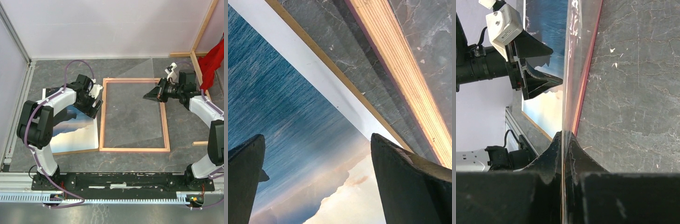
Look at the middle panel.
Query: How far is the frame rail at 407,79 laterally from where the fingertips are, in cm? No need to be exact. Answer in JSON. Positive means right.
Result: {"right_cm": 6}
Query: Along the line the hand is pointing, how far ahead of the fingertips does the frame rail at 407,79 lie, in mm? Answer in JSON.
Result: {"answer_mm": 27}
